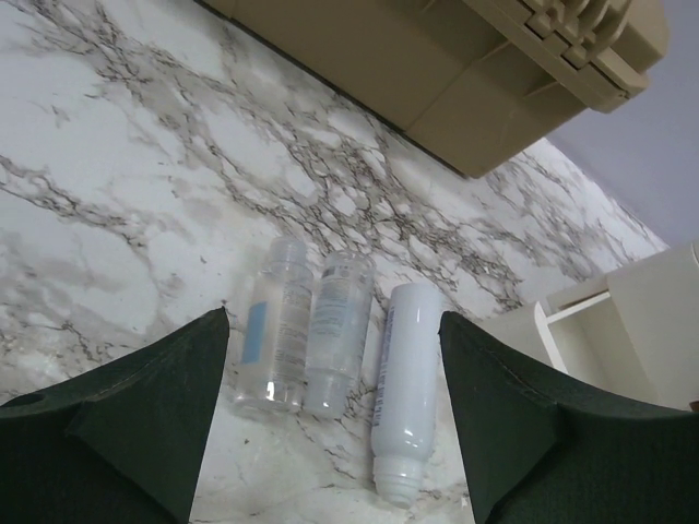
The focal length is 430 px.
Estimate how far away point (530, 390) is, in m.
0.08
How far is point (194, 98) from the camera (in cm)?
35.1
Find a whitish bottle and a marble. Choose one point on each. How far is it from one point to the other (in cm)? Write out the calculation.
Whitish bottle: pixel (273, 362), depth ≈ 25.9 cm
Marble: pixel (166, 146), depth ≈ 32.1 cm
Offset in the image plane ≈ 17.5 cm
Depth offset = 32.1 − 25.9 = 6.2 cm
Distance = √(offset in the image plane² + depth offset²) = √(17.5² + 6.2²) = 18.6 cm
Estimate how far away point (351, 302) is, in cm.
30.2
